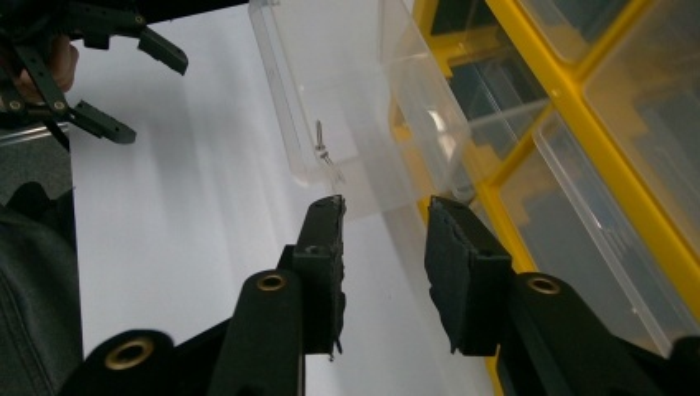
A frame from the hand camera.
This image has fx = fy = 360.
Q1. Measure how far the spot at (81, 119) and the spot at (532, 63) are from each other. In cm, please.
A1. Roughly 28.7 centimeters in a straight line.

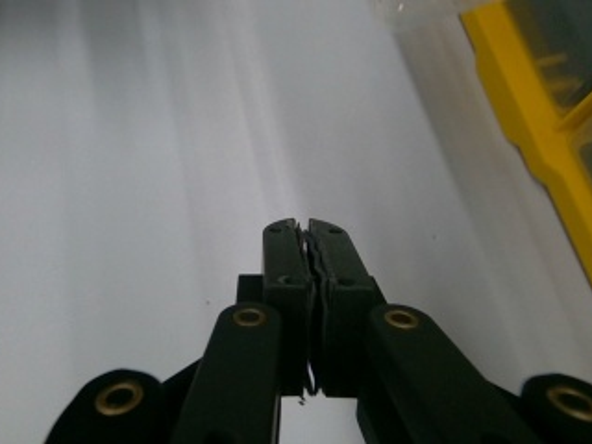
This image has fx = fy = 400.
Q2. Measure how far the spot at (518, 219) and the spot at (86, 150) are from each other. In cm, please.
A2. Roughly 26.2 centimeters in a straight line.

